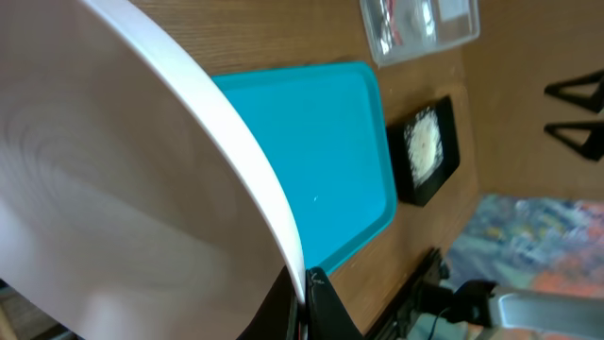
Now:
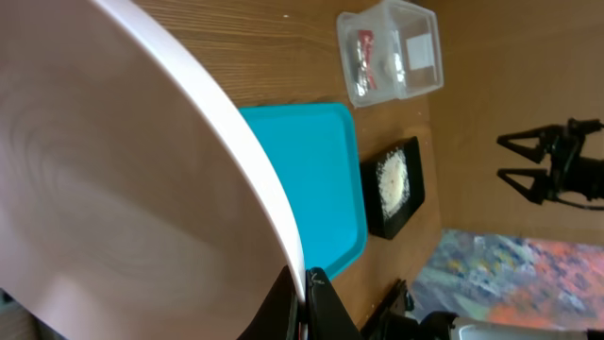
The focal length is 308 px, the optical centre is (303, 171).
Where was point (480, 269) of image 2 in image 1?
[524, 235]
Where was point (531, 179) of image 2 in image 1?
[587, 133]
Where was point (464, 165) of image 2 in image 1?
[505, 124]
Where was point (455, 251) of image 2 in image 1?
[495, 217]
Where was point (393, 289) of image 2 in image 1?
[426, 258]
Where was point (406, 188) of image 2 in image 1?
[439, 152]
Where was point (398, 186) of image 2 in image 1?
[430, 150]
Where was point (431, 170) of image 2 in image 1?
[467, 132]
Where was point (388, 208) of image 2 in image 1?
[419, 174]
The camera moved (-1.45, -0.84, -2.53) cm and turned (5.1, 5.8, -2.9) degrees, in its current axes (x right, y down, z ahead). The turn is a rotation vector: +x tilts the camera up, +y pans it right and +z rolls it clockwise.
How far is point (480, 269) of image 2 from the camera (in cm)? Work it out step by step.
In image 1: (524, 235)
Lens distortion: small
Without the rotation = (524, 235) rotated by (-5.1, -5.8, 2.9) degrees = (480, 269)
Shift in x = 480 − 480 = 0 px, too small to triangulate
Estimated depth ≈ 106.0 cm
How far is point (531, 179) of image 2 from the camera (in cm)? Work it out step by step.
In image 1: (587, 133)
Lens distortion: small
Without the rotation = (587, 133) rotated by (-5.1, -5.8, 2.9) degrees = (534, 175)
Shift in y = 175 − 179 = -4 px, too small to triangulate
Estimated depth ≈ 55.7 cm
